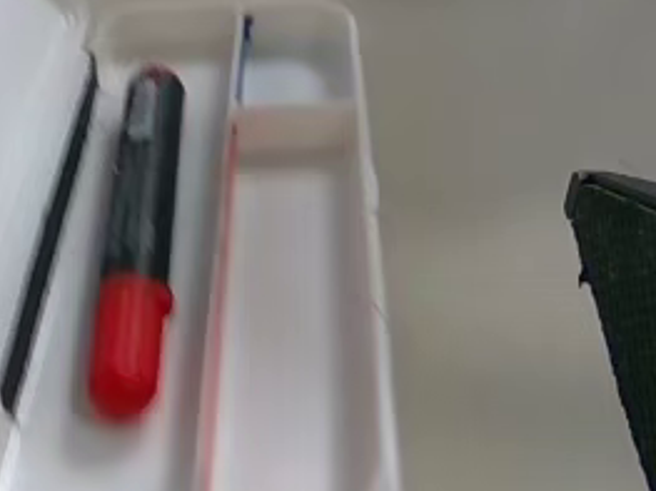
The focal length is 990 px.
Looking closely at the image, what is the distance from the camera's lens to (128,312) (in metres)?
0.22

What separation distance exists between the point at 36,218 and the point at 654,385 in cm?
17.7

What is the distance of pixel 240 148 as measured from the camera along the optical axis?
270 mm

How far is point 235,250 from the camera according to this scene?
243mm

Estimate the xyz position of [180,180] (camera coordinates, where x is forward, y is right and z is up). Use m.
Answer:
(0.263, -0.040, 0.018)

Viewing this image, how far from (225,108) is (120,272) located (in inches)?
3.00

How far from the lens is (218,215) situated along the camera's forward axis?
0.824 feet

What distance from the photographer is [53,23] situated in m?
0.28

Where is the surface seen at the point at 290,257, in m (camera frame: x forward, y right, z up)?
(0.240, -0.010, -0.003)

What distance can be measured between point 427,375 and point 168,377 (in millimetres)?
55

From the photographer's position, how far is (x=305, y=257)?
240 mm

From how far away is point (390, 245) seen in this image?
0.799ft

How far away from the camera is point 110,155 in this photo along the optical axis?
0.27 meters

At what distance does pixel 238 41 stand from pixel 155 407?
125 millimetres

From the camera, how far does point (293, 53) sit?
0.994 ft

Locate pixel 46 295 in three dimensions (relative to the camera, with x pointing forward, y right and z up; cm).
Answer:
(22.9, -6.7, -1.2)
